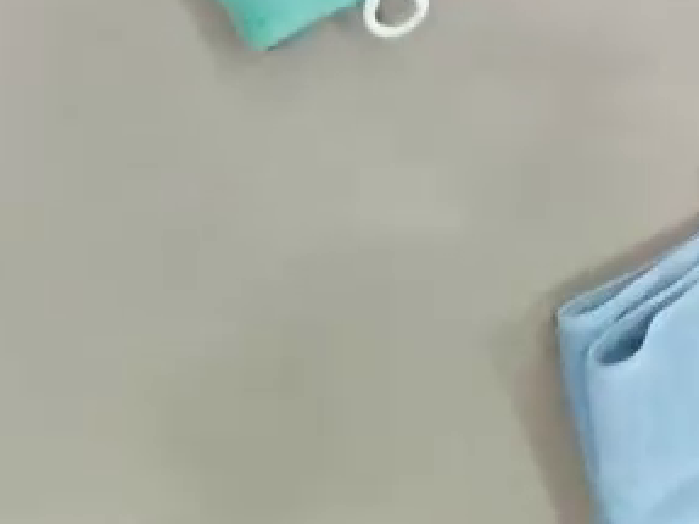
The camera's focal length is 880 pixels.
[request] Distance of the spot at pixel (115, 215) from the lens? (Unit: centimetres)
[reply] 38.4 centimetres
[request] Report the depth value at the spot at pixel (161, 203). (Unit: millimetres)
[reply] 390 millimetres
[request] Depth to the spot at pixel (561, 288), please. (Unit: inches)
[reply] 18.0 inches
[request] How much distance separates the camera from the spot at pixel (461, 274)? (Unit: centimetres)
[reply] 43.9 centimetres
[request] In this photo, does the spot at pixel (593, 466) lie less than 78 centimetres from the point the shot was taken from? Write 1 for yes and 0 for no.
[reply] 1
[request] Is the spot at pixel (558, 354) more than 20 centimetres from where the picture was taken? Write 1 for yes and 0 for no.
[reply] 1
